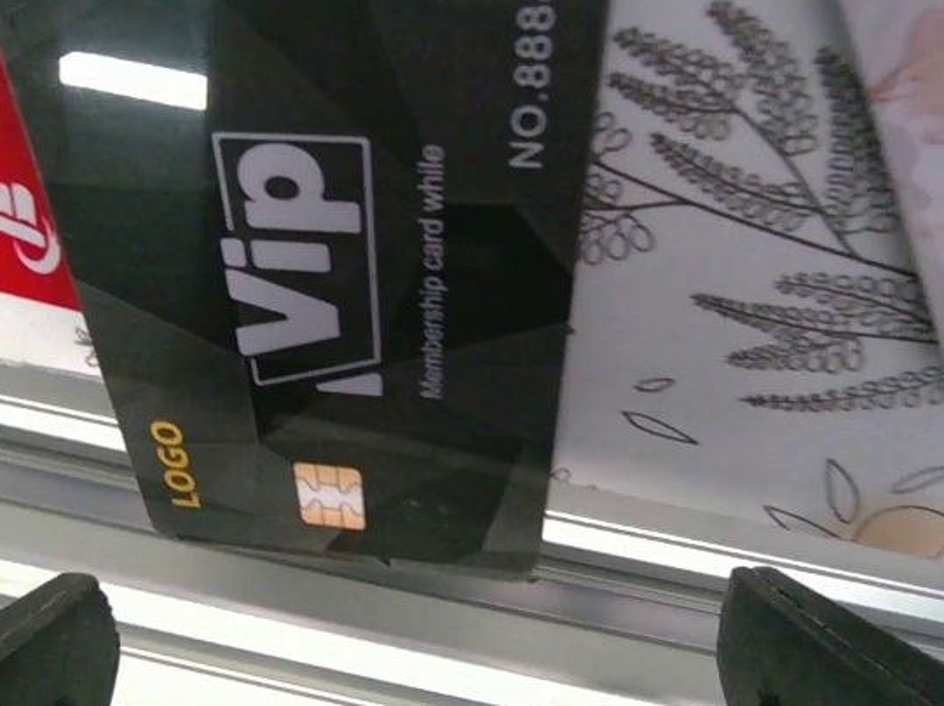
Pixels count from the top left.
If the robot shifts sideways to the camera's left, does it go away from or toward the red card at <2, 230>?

toward

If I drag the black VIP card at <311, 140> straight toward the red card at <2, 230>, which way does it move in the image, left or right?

left

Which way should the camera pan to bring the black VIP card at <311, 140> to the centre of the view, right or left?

left

